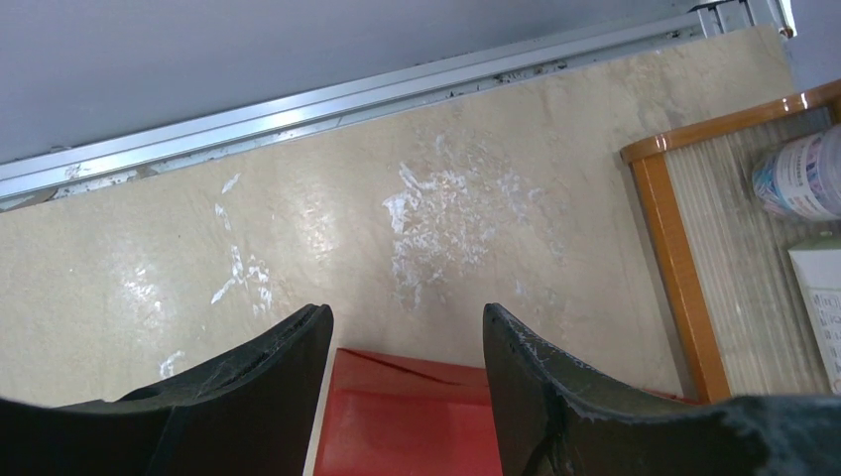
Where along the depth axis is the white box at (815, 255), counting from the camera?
274 mm
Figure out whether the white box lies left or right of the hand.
right
